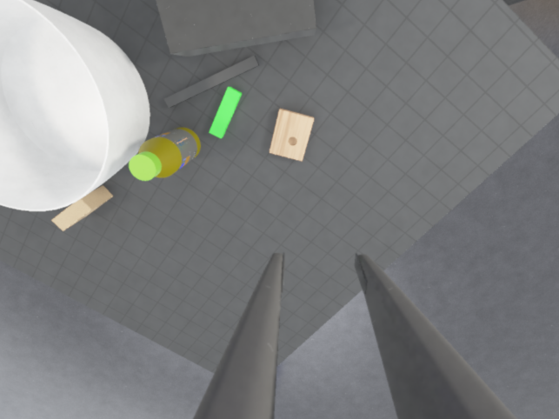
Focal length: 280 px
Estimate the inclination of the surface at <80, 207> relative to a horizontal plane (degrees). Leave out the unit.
1
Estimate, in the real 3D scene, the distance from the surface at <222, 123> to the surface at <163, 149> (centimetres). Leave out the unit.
10
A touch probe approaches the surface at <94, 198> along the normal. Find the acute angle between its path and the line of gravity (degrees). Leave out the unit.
90
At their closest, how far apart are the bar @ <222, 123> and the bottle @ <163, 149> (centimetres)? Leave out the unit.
2
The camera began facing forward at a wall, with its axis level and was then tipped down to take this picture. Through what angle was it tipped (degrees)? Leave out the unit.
63
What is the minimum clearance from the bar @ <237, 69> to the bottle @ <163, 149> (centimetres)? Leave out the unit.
3
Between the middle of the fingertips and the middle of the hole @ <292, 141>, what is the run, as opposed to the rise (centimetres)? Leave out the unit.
3
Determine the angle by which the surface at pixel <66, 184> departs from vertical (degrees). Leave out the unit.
8
